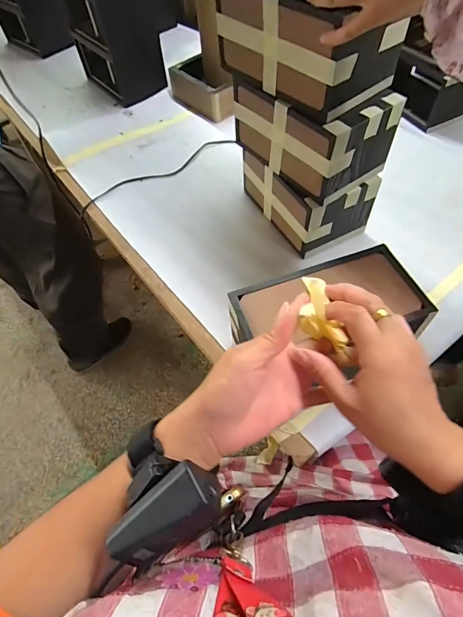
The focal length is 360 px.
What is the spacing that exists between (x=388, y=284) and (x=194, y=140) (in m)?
0.59

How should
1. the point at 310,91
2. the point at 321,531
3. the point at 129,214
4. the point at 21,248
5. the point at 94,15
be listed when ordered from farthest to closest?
the point at 21,248
the point at 94,15
the point at 129,214
the point at 310,91
the point at 321,531

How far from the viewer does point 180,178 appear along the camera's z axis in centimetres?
76.8

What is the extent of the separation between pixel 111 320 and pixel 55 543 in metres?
1.16

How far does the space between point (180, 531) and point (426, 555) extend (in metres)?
0.15

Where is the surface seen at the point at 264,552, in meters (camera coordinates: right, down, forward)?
(0.023, 0.172, 0.256)

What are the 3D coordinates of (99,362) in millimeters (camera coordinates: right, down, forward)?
(-460, 189, 1274)

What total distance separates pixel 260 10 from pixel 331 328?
0.40m

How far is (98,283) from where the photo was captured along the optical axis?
1081 mm

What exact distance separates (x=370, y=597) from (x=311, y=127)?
1.582 feet

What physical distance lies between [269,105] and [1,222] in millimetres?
683

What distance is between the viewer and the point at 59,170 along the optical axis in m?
0.79

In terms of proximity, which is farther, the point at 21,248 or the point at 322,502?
the point at 21,248

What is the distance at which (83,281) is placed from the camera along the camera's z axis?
102.3 centimetres

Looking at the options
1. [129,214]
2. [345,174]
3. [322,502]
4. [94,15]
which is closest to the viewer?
[322,502]

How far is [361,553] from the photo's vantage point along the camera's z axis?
0.719ft

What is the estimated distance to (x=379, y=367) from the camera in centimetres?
25.3

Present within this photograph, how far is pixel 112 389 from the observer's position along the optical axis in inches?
49.28

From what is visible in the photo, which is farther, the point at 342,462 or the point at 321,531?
the point at 342,462

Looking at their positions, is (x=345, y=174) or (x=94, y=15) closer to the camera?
(x=345, y=174)

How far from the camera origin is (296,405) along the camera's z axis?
0.954 feet

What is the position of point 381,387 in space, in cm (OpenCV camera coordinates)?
(10.4, 5.5, 25.3)

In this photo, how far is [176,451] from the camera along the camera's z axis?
25.1cm
